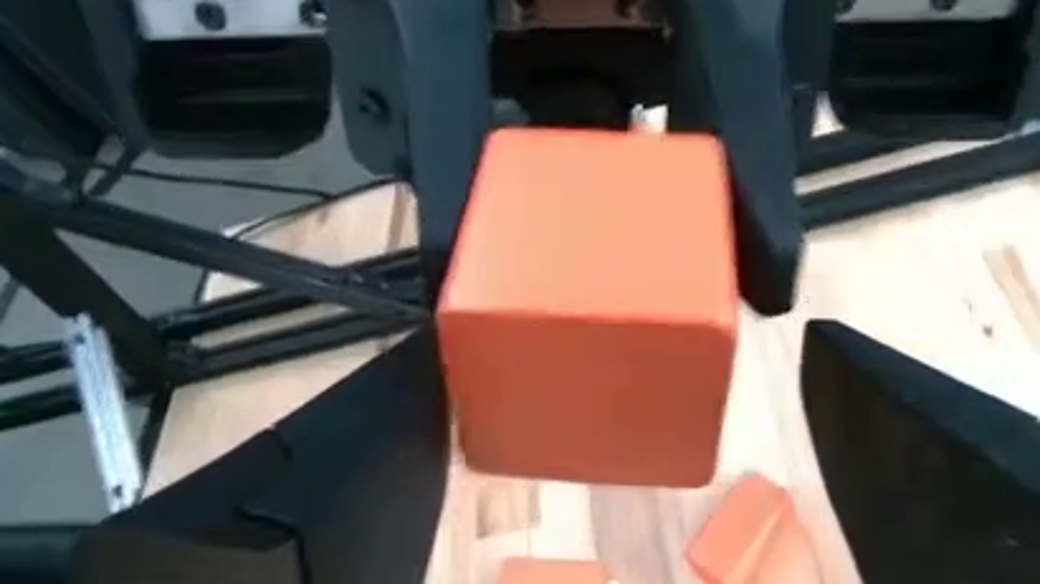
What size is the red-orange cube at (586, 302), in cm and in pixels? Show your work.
Actual span ~ 4.2 cm
Opposite edges: (579, 479), (594, 133)
Span in pixels = sqrt((594 - 579)**2 + (479 - 133)**2) = 346 px
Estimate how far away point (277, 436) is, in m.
0.074
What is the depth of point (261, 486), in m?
0.064
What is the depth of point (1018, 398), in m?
0.471
